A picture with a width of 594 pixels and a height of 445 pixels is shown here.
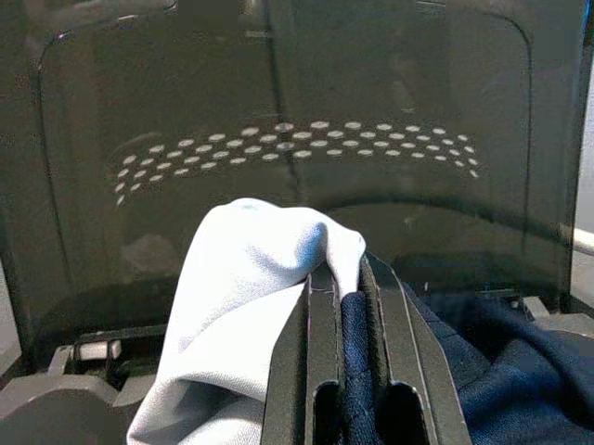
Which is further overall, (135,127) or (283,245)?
(135,127)

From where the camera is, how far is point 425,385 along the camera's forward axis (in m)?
0.063

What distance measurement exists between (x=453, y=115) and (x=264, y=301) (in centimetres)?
22.8

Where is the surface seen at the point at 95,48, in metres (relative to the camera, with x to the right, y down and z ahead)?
(-0.131, -0.111, 0.241)

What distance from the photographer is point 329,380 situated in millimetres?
64

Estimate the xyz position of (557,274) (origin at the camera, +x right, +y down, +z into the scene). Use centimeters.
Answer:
(20.8, 4.3, 30.4)

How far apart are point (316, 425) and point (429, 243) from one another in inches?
9.88

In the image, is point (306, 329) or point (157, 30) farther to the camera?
point (157, 30)

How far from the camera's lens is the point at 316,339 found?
7.1 cm

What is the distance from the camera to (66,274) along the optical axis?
0.273 m

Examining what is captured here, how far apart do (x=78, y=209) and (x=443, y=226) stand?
0.268 metres

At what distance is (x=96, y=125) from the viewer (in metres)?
0.254

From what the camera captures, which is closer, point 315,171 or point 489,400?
point 489,400

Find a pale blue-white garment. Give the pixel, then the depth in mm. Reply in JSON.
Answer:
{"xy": [251, 278], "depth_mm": 107}

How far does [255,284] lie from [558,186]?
0.920 ft

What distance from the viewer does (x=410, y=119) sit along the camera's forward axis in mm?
268

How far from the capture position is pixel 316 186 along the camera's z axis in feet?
0.905

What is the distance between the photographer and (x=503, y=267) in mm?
304
